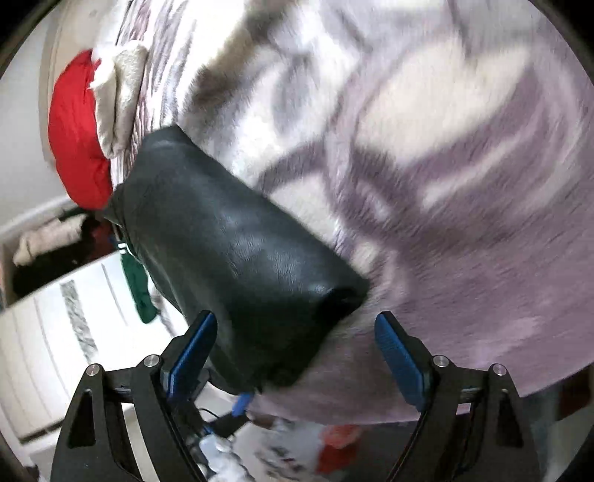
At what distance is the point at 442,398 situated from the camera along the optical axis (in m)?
0.049

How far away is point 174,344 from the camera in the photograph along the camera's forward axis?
8.3 cm

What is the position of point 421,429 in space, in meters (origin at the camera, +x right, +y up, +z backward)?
(0.034, -0.048, -0.040)

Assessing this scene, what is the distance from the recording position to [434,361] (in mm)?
68

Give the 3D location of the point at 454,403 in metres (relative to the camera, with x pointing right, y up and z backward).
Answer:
(0.048, -0.046, -0.045)

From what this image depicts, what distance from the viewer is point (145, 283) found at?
2.347 feet

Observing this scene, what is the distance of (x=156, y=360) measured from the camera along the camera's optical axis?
2.75 inches

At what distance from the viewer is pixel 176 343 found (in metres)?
0.084

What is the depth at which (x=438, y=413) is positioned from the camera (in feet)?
0.142

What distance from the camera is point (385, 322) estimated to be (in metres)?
0.101

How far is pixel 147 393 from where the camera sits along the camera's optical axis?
0.052 metres
